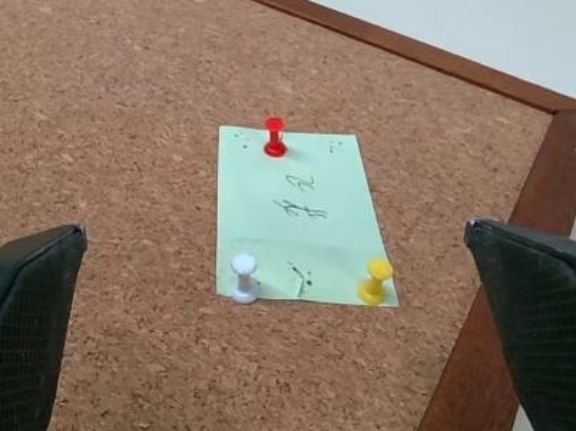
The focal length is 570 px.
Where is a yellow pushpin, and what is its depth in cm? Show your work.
Position in the image: (378, 268)
Edges: (367, 304), (382, 260)
Apparent size = √((382 − 367)² + (304 − 260)²) = 46 px
True size ≈ 1.3 cm
Depth = focal length × true size ÷ apparent size = 570 × 1.3 ÷ 46 = 16.1 cm
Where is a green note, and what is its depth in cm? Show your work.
Position in the image: (295, 211)
Edges: (218, 210), (375, 221)
Apparent size = √((375 − 218)² + (221 − 210)²) = 157 px
True size ≈ 5.0 cm
Depth = focal length × true size ÷ apparent size = 570 × 5.0 ÷ 157 = 18.2 cm
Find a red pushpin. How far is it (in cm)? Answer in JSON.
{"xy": [274, 148], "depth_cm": 19.8}
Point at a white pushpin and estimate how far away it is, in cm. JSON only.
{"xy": [245, 291], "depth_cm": 15.1}
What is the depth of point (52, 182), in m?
0.176
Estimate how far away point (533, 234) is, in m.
0.088
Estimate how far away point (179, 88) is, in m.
0.223
